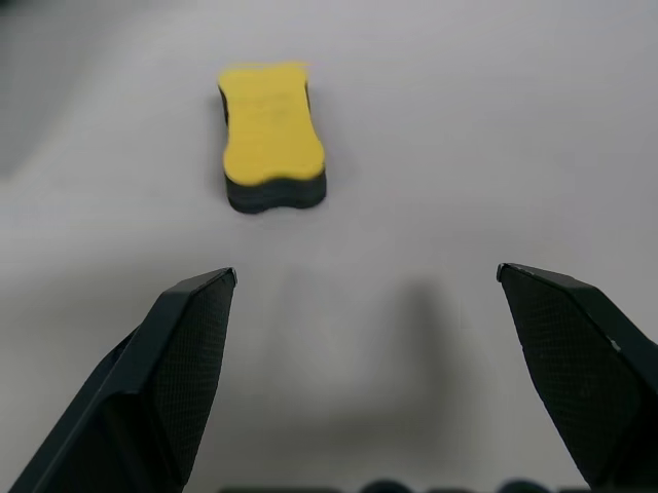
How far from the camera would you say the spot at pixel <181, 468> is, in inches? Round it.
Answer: Maybe 3 in.
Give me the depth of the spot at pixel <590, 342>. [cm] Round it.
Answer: The camera is 7 cm from the spot at pixel <590, 342>.
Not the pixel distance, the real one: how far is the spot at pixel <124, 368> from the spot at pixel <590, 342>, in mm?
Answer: About 76 mm, straight-line.
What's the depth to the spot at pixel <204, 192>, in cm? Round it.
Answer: Approximately 15 cm.
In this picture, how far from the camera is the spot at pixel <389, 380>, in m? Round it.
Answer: That's 0.12 m.
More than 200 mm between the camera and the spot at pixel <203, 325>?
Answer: nope
